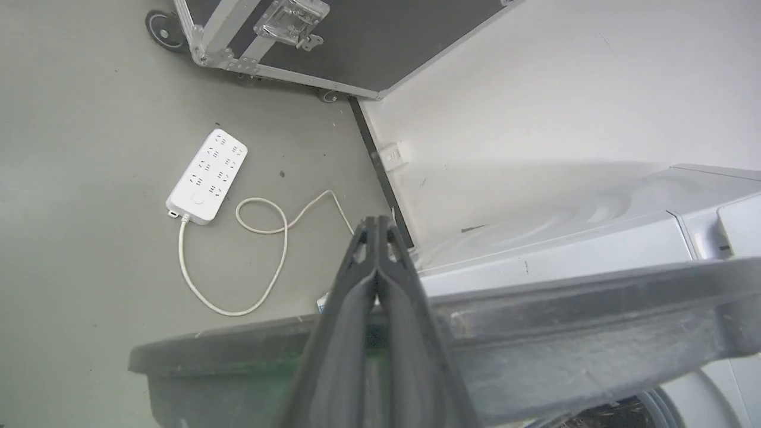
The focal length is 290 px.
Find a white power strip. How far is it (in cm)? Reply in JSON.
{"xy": [197, 197], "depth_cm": 63.0}
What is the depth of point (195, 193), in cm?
63.0
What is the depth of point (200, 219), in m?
0.617
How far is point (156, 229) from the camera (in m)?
0.572
